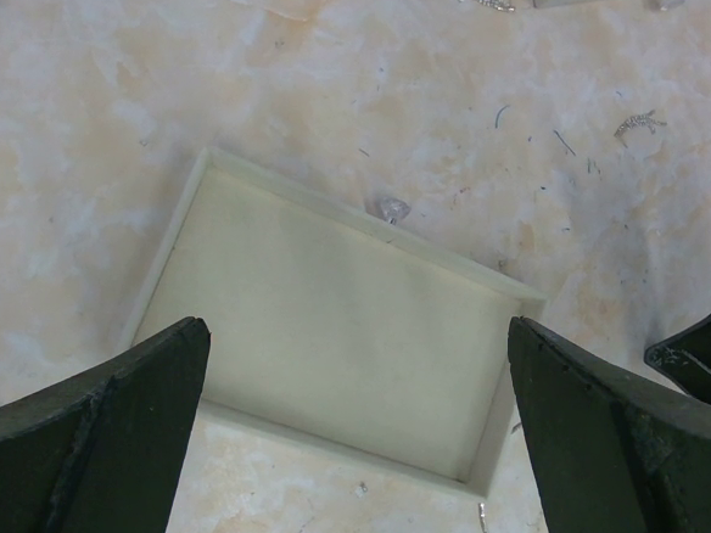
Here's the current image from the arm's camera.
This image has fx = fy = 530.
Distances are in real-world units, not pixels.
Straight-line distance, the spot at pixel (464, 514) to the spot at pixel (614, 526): 28 centimeters.
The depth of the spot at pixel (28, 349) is 27 centimeters.
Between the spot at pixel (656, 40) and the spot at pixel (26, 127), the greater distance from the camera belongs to the spot at pixel (656, 40).
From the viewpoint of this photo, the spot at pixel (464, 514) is 34 centimeters away.
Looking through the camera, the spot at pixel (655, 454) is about 8 centimeters away.
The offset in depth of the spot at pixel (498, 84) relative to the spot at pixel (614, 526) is 27 centimeters.
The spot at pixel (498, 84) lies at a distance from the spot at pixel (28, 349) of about 33 centimeters.
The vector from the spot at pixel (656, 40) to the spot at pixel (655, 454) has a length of 43 centimeters.
